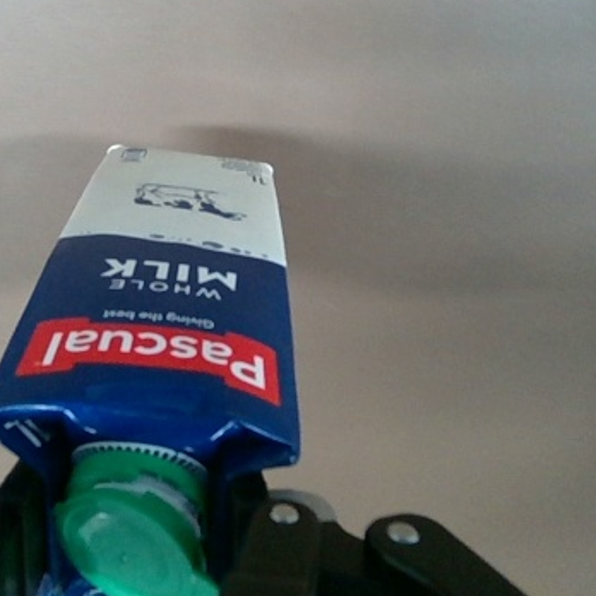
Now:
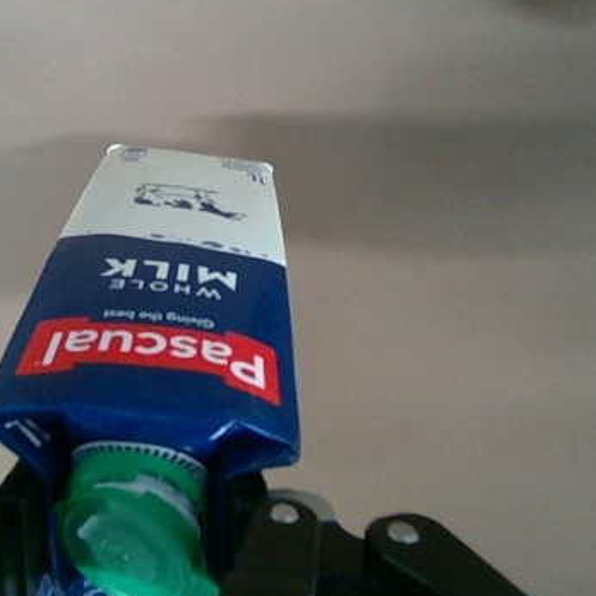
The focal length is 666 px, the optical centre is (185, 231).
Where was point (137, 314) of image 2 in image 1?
moved
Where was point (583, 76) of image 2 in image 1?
out of view
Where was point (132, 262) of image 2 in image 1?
moved
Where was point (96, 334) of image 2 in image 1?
moved
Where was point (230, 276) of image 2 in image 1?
moved
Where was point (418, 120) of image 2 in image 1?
out of view
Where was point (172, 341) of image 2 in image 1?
moved
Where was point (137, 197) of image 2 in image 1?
moved
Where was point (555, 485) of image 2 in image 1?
out of view
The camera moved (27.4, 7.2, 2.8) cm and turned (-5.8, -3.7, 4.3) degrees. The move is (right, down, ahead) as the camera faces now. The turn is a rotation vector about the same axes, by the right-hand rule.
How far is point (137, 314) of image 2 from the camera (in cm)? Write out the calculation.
In image 1: it moved, so can't triangulate
Depth ≈ 15.8 cm
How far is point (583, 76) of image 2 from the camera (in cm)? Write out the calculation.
In image 1: out of view, so can't triangulate
Depth ≈ 35.2 cm
